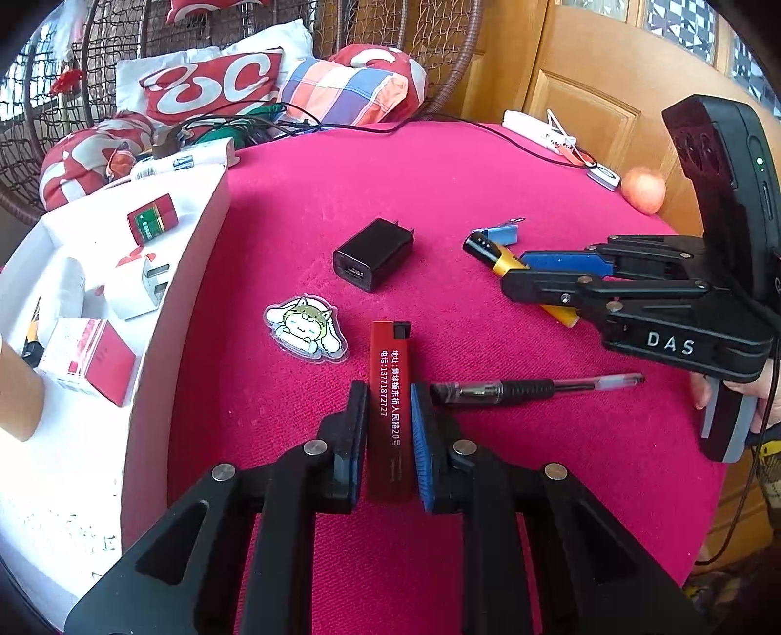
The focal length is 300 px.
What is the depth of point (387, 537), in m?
0.093
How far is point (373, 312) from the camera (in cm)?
16.3
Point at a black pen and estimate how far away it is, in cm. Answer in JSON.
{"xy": [512, 389], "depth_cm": 13.1}
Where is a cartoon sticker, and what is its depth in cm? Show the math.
Location: (305, 329)
Opposite edges: (276, 343), (338, 322)
Size in the image = sqrt((338 - 276)**2 + (343 - 322)**2) = 65 px
Actual size ~ 3.1 cm
Depth = focal length * actual size / size in the image = 300 * 3.1 / 65 = 14.3 cm
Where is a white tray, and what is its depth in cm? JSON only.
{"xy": [195, 273], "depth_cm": 14.5}
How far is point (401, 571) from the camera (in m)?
0.084
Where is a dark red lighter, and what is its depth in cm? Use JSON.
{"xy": [390, 351], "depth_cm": 13.0}
